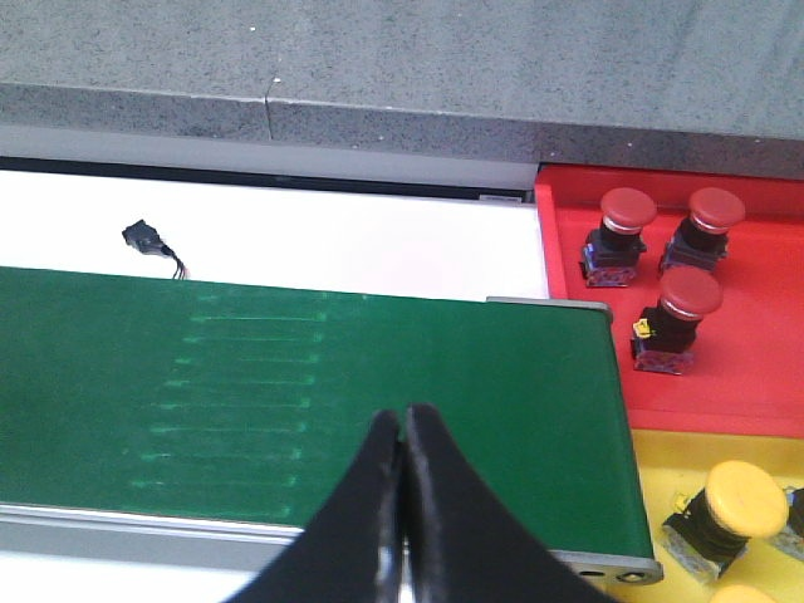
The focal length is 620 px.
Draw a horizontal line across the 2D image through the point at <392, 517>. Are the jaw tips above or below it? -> above
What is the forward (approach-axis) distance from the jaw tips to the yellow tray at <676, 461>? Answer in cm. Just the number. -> 22.8
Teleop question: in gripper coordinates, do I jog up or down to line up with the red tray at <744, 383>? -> down
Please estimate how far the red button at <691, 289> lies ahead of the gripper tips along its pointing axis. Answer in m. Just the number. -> 0.268
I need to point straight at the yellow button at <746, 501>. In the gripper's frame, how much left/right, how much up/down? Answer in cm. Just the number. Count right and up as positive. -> (16.4, -13.2)
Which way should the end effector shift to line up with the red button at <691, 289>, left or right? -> right
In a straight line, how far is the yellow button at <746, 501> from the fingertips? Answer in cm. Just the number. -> 25.9
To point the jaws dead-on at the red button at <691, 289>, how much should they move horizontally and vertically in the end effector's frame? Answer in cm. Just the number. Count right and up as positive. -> (17.8, -6.7)
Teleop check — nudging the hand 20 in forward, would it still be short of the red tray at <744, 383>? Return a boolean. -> false
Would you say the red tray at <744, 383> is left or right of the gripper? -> right
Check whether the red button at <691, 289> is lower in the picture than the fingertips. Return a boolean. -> false
